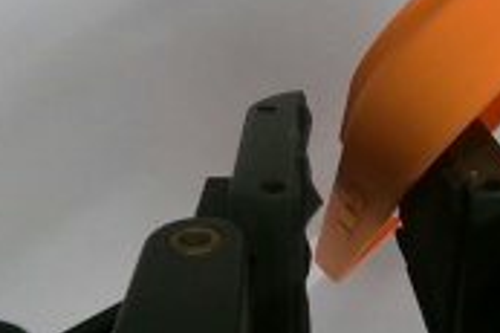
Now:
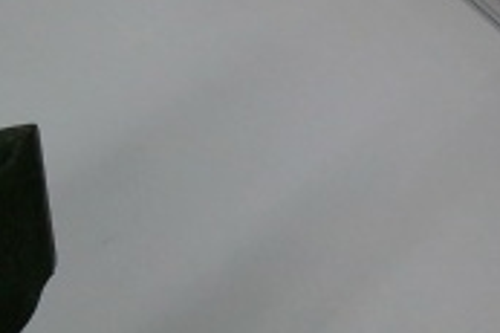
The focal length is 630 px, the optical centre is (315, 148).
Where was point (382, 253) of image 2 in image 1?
hidden
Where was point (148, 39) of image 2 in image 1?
out of view
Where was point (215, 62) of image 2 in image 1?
out of view
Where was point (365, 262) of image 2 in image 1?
hidden
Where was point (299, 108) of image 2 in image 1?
out of view
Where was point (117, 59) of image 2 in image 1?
out of view
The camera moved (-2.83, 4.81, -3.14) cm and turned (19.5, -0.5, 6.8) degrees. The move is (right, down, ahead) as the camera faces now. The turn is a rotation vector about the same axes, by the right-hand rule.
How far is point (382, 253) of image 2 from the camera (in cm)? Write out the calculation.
Match in image 1: hidden, so can't triangulate
Depth ~ 25.4 cm
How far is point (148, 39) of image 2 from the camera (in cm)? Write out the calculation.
Match in image 1: out of view, so can't triangulate
Depth ~ 27.4 cm
